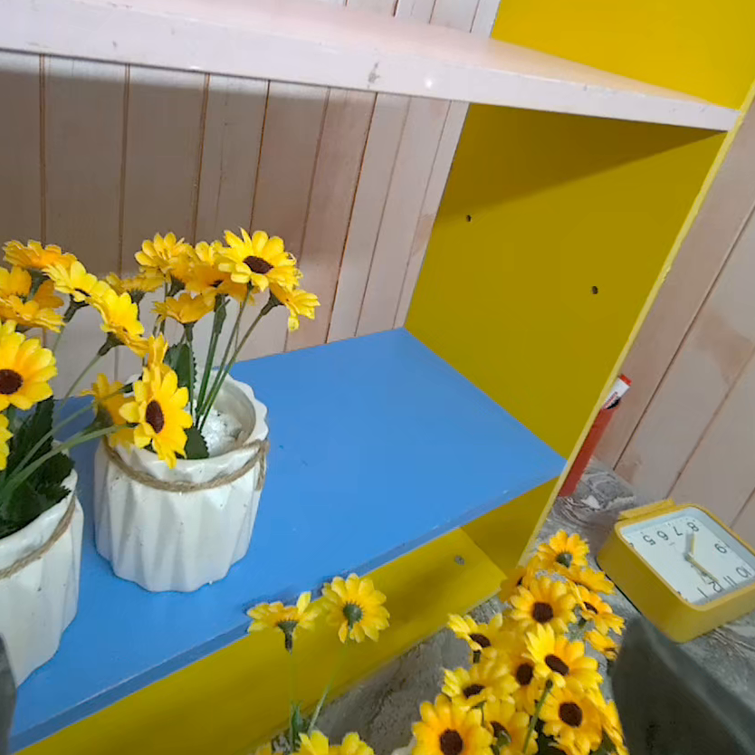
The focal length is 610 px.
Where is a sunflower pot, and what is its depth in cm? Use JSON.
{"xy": [175, 517], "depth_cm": 29.4}
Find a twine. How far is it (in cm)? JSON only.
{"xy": [259, 453], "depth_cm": 31.4}
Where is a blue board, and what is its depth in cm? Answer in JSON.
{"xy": [397, 453], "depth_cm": 44.5}
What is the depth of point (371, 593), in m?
0.332
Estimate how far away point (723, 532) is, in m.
0.623
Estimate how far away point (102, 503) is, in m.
0.307
